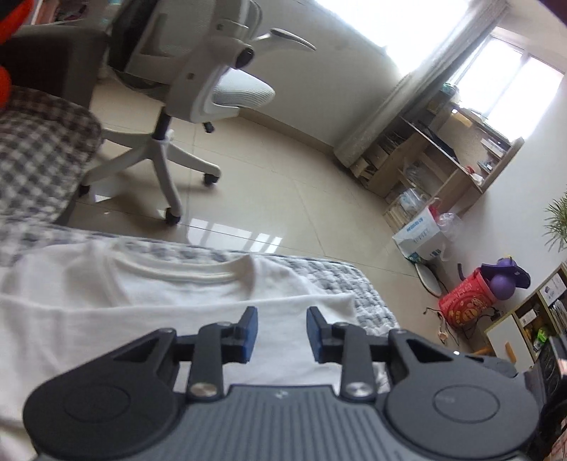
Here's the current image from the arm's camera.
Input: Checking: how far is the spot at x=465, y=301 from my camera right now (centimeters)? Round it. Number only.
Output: 130
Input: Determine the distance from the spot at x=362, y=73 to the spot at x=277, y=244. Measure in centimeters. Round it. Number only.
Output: 172
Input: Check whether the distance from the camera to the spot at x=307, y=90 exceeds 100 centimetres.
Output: Yes.
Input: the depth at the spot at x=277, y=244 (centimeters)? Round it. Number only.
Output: 104
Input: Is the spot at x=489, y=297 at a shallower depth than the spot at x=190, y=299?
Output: No.
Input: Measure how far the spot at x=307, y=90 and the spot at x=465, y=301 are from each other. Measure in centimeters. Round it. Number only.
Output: 188
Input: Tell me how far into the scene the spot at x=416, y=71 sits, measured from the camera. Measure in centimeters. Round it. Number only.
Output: 158
